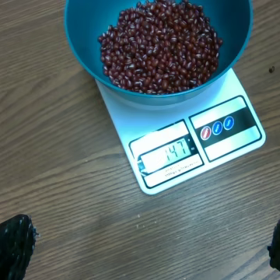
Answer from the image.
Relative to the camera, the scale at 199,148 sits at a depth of 27.6 centimetres.
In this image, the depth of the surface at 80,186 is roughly 29.4 centimetres.
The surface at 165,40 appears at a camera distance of 26.7 centimetres.
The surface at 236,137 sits 27.6 centimetres from the camera.
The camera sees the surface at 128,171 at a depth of 29.3 centimetres.
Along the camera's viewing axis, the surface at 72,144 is 30.7 centimetres out.
